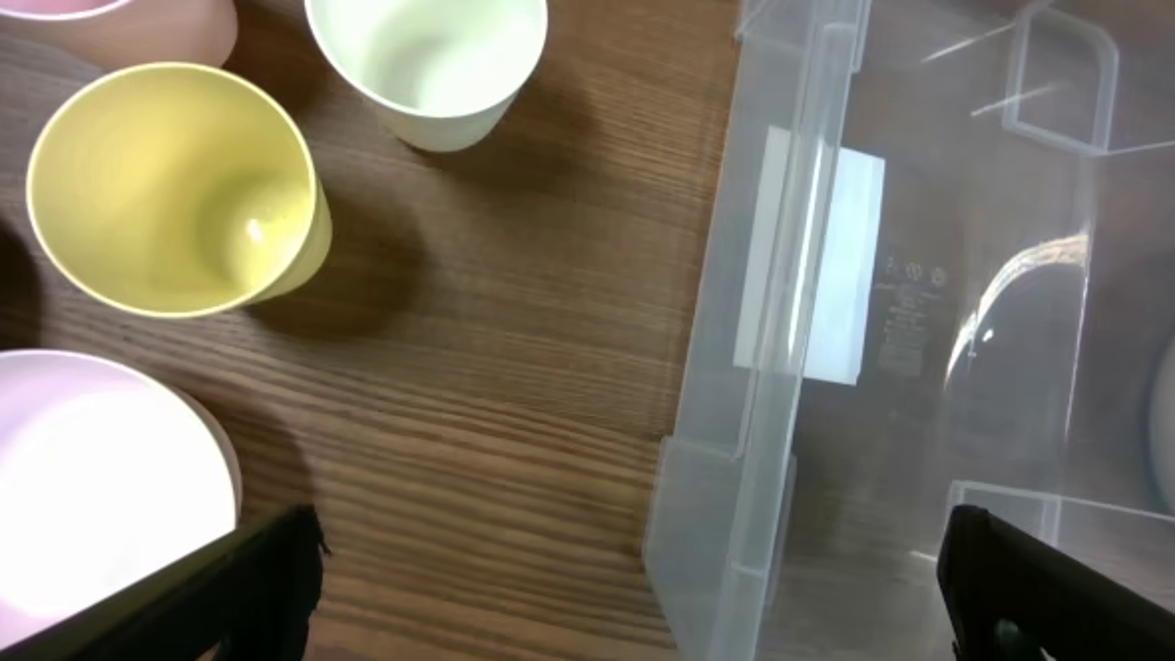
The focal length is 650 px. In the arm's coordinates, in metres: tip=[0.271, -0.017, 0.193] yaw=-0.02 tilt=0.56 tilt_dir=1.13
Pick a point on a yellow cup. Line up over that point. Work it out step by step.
Yellow cup: pixel (176, 194)
Spot straight below the gripper: (520, 404)
Error right in the image ~ -0.134 m
Error up in the image ~ 0.084 m
Image right, in the arm's axes = (cos(yaw), sin(yaw)) = (cos(-0.02), sin(-0.02)) = (1.000, -0.020)
Image up, in the arm's axes = (-sin(yaw), cos(yaw)) = (0.020, 1.000)
Move = error right * image right + error up * image up = -0.134 * (1.000, -0.020) + 0.084 * (0.020, 1.000) = (-0.132, 0.087) m
Target = tip + move = (0.271, -0.017) + (-0.132, 0.087) = (0.139, 0.070) m
Length of the move = sqrt((-0.132)**2 + 0.087**2) = 0.158 m
Lined up to begin with (within 0.02 m)? 0.158 >= 0.02, so no
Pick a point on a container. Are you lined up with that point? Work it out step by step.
Container: pixel (994, 194)
Spot straight below the gripper: (520, 404)
Error right in the image ~ 0.265 m
Error up in the image ~ 0.114 m
Image right, in the arm's axes = (cos(yaw), sin(yaw)) = (cos(-0.02), sin(-0.02)) = (1.000, -0.020)
Image up, in the arm's axes = (-sin(yaw), cos(yaw)) = (0.020, 1.000)
Move = error right * image right + error up * image up = 0.265 * (1.000, -0.020) + 0.114 * (0.020, 1.000) = (0.267, 0.109) m
Target = tip + move = (0.271, -0.017) + (0.267, 0.109) = (0.538, 0.092) m
Length of the move = sqrt(0.267**2 + 0.109**2) = 0.288 m
Lined up (within 0.02 m)? 0.288 >= 0.02, so no
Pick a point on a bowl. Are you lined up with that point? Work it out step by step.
Bowl: pixel (118, 466)
Spot straight below the gripper: (520, 404)
Error right in the image ~ -0.158 m
Error up in the image ~ -0.022 m
Image right, in the arm's axes = (cos(yaw), sin(yaw)) = (cos(-0.02), sin(-0.02)) = (1.000, -0.020)
Image up, in the arm's axes = (-sin(yaw), cos(yaw)) = (0.020, 1.000)
Move = error right * image right + error up * image up = -0.158 * (1.000, -0.020) + (-0.022) * (0.020, 1.000) = (-0.158, -0.019) m
Target = tip + move = (0.271, -0.017) + (-0.158, -0.019) = (0.113, -0.036) m
Length of the move = sqrt((-0.158)**2 + (-0.019)**2) = 0.159 m
Lined up (within 0.02 m)? 0.159 >= 0.02, so no
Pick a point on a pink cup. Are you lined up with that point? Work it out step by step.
Pink cup: pixel (130, 6)
Spot straight below the gripper: (520, 404)
Error right in the image ~ -0.125 m
Error up in the image ~ 0.128 m
Image right, in the arm's axes = (cos(yaw), sin(yaw)) = (cos(-0.02), sin(-0.02)) = (1.000, -0.020)
Image up, in the arm's axes = (-sin(yaw), cos(yaw)) = (0.020, 1.000)
Move = error right * image right + error up * image up = -0.125 * (1.000, -0.020) + 0.128 * (0.020, 1.000) = (-0.122, 0.131) m
Target = tip + move = (0.271, -0.017) + (-0.122, 0.131) = (0.149, 0.114) m
Length of the move = sqrt((-0.122)**2 + 0.131**2) = 0.179 m
Lined up (within 0.02 m)? 0.179 >= 0.02, so no
